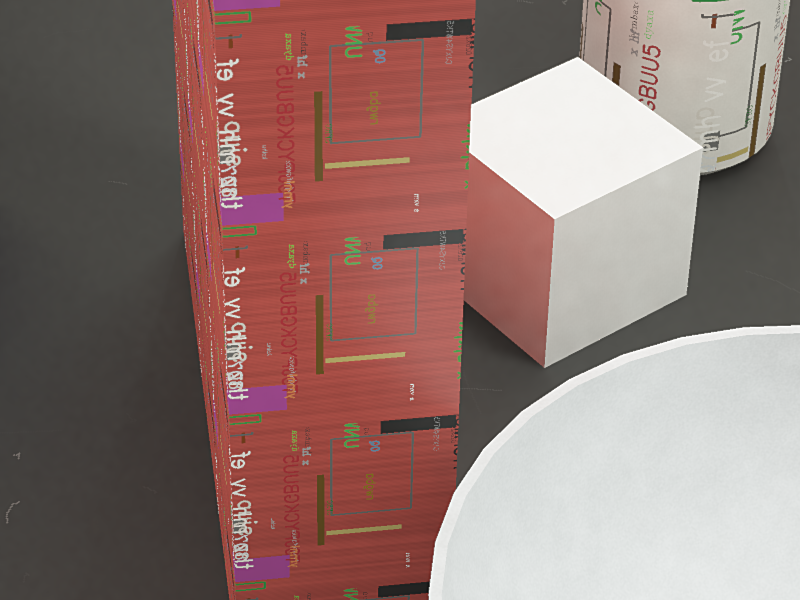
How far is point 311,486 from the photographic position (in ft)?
2.154

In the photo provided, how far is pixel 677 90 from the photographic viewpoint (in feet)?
2.743

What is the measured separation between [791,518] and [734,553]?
0.059ft

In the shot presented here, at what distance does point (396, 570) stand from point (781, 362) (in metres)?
0.115

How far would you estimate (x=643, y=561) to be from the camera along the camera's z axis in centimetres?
69.4

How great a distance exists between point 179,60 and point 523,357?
138mm

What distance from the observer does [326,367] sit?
0.631 meters

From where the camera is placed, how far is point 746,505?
702 mm

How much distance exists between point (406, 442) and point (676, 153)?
0.562 ft

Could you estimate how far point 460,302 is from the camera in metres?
0.624

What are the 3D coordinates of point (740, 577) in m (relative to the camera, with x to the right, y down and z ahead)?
(0.091, 0.074, 0.702)

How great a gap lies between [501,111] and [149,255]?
0.404 ft

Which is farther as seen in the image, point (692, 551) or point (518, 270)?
point (518, 270)

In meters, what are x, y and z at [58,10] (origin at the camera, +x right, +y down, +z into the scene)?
(-0.121, -0.103, 0.934)

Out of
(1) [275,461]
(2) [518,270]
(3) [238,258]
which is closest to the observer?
(3) [238,258]

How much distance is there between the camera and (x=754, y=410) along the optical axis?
0.696 meters

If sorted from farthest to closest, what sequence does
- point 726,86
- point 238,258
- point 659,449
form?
1. point 726,86
2. point 659,449
3. point 238,258

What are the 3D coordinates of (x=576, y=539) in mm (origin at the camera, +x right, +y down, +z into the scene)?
(46, 62, 682)

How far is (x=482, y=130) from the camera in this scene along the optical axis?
0.787 metres

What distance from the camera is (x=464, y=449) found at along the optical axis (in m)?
0.765

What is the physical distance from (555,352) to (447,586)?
182 millimetres

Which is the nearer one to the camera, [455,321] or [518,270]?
[455,321]
